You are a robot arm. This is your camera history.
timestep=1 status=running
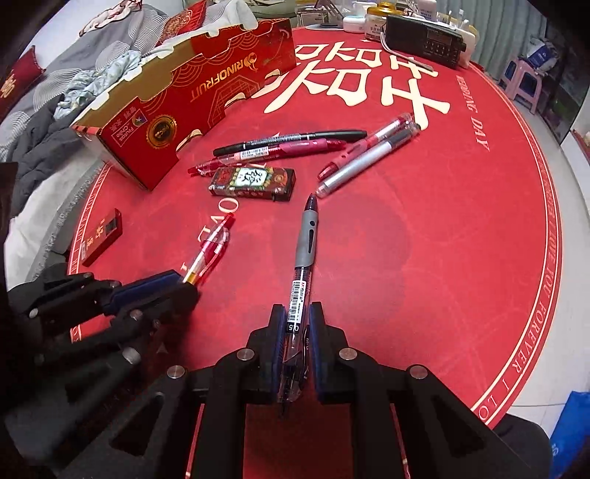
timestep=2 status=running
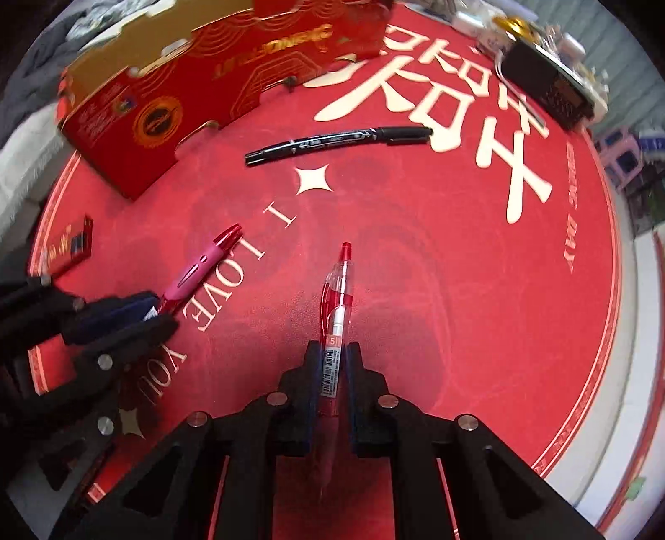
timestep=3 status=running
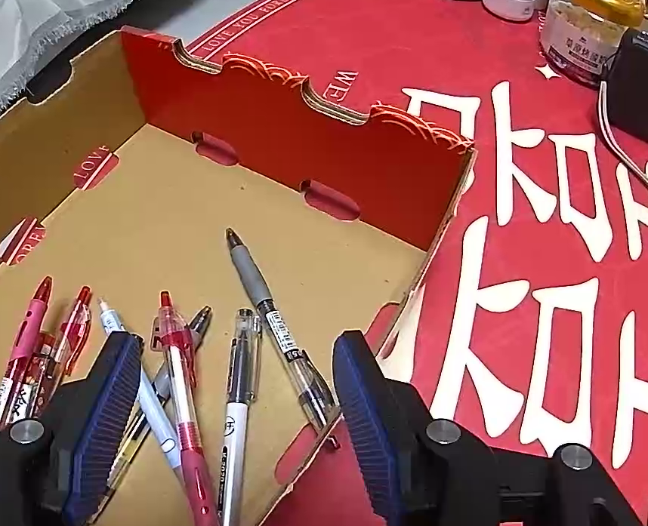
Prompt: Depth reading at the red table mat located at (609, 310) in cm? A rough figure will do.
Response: 26cm

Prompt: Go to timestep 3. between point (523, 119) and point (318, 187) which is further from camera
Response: point (523, 119)

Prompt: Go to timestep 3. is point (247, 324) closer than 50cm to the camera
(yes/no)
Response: yes

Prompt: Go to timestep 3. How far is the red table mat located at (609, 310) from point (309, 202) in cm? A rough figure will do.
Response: 21cm

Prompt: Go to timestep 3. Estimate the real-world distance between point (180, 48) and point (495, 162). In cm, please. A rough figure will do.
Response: 23cm

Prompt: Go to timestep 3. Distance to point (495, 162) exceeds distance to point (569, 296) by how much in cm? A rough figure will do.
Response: 6cm

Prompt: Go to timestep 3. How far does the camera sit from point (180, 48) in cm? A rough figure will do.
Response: 26cm

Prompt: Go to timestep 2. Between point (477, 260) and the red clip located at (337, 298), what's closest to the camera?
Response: the red clip located at (337, 298)

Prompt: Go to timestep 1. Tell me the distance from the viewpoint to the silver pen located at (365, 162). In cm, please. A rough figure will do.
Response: 16cm

